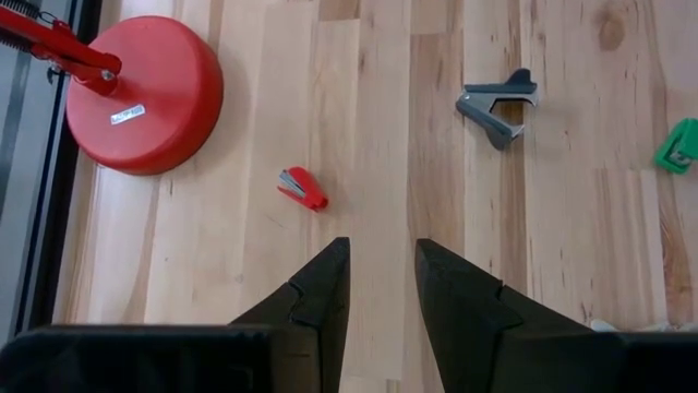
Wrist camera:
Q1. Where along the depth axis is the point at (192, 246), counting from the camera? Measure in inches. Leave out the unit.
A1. 12.2

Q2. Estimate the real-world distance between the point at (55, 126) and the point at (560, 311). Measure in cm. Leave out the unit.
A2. 47.1

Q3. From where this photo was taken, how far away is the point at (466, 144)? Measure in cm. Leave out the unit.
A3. 28.0

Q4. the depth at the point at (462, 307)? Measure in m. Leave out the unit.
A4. 0.071

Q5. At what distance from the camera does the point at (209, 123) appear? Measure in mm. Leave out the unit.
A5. 315

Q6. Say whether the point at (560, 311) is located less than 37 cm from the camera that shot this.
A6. Yes

